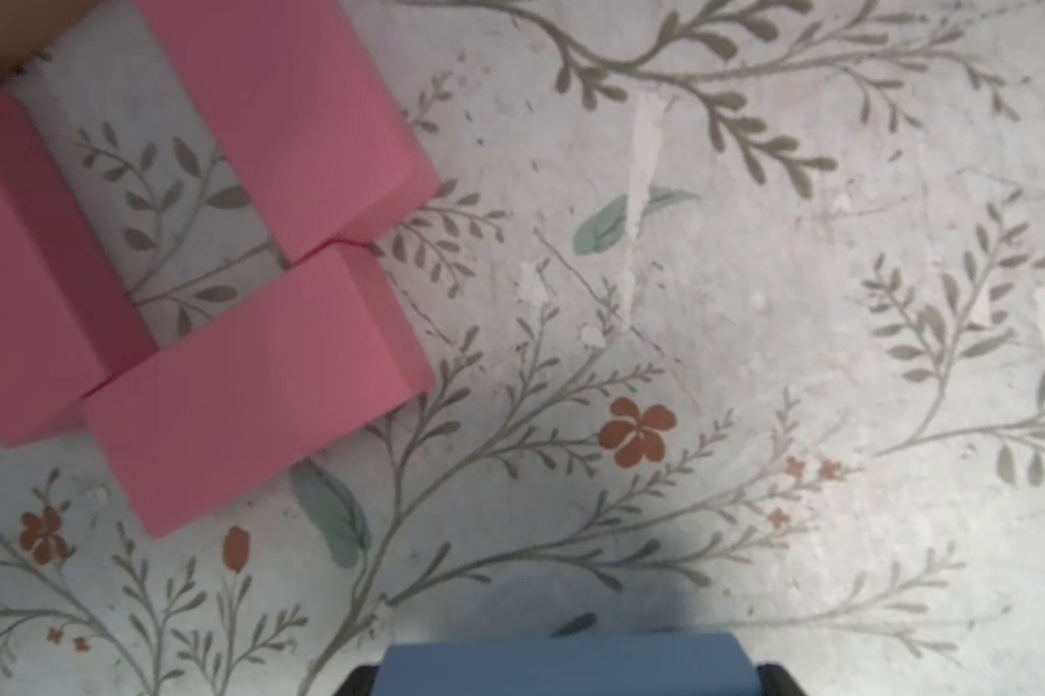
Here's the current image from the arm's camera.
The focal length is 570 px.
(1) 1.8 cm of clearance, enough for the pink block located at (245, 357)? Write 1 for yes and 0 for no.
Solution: 0
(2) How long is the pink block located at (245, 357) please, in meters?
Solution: 0.062 m
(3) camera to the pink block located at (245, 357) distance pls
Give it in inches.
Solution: 4.1 in
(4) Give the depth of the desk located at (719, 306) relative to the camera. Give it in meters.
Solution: 0.109 m
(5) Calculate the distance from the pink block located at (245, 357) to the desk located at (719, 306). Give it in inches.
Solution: 3.5 in
